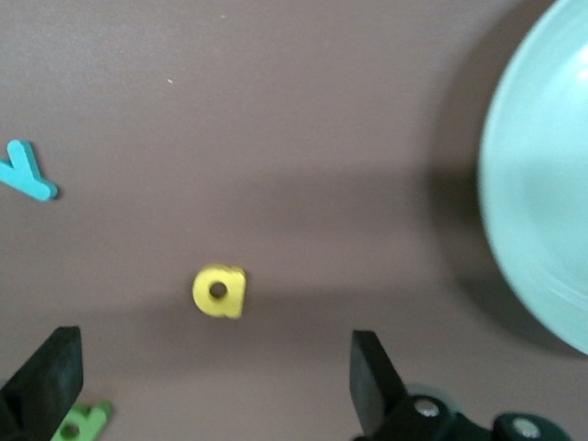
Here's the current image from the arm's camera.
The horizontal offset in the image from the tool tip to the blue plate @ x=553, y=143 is 16 cm right.
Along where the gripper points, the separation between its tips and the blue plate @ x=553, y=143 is 6 cm.
